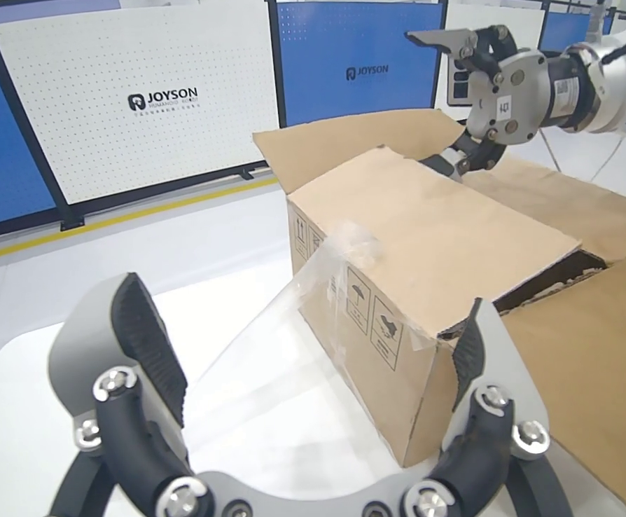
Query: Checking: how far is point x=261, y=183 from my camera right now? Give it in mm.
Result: Depth: 2396 mm.
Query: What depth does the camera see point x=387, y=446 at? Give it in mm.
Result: It's roughly 289 mm from the lens.
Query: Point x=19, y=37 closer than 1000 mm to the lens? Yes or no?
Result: no
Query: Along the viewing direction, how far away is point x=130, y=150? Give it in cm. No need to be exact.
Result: It's about 200 cm away.
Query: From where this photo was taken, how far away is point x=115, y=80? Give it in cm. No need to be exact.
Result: Somewhere near 182 cm.
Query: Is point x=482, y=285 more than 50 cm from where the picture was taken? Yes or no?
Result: no
